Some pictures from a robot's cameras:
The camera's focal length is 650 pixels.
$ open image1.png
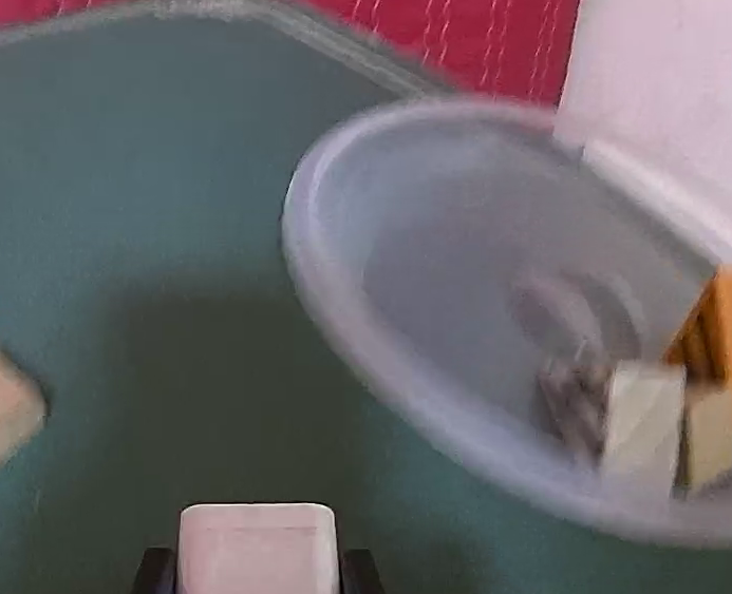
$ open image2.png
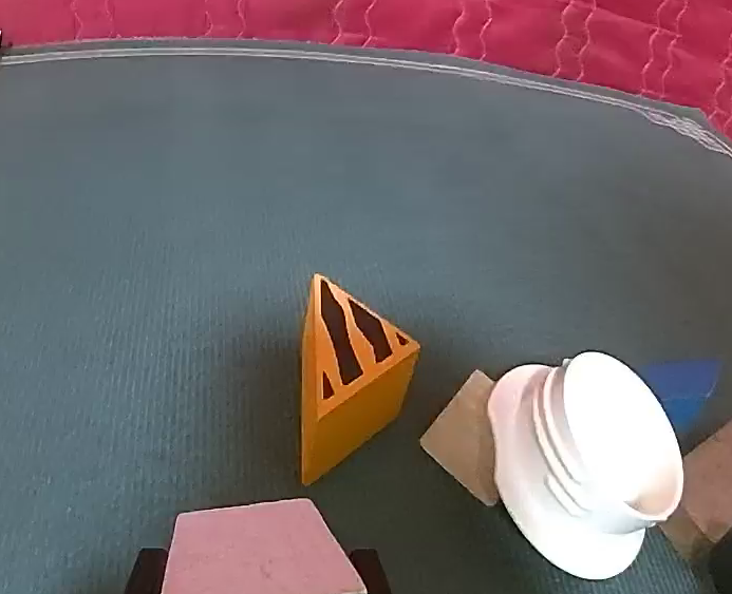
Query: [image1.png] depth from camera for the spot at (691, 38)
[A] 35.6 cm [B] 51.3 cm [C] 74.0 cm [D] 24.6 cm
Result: [C] 74.0 cm
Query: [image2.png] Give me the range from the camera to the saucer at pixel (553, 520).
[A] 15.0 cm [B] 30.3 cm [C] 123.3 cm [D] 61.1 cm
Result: [A] 15.0 cm
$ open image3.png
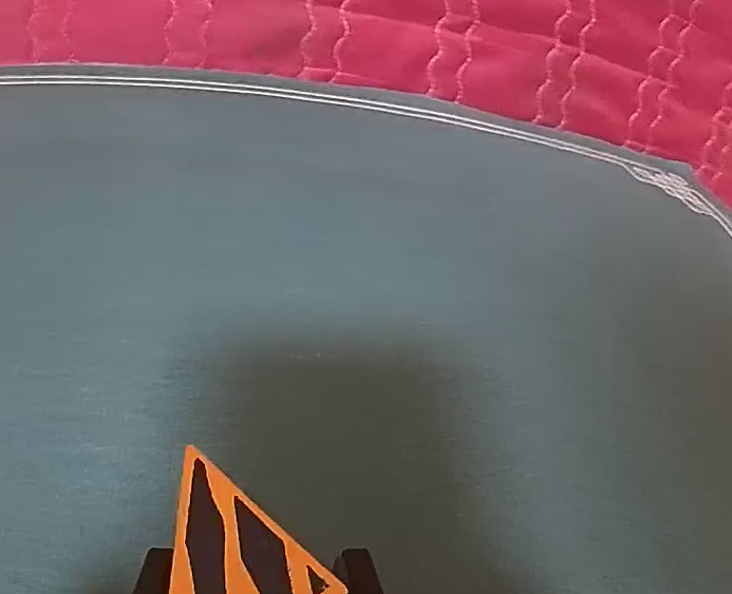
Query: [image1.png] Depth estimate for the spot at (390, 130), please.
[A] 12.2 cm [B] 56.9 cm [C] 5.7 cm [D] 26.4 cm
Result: [D] 26.4 cm
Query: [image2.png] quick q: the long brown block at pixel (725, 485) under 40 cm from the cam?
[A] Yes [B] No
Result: [A] Yes
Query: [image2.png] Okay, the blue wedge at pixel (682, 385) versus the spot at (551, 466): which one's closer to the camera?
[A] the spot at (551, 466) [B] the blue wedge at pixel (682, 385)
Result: [A] the spot at (551, 466)
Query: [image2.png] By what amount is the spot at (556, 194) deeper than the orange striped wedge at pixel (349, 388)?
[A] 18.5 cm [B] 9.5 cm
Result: [A] 18.5 cm
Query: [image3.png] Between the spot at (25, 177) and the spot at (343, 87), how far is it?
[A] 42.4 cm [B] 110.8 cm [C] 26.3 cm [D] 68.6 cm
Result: [C] 26.3 cm
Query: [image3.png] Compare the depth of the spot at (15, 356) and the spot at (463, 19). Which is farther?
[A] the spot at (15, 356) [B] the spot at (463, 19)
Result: [B] the spot at (463, 19)
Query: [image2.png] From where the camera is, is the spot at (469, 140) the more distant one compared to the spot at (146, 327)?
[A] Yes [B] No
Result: [A] Yes
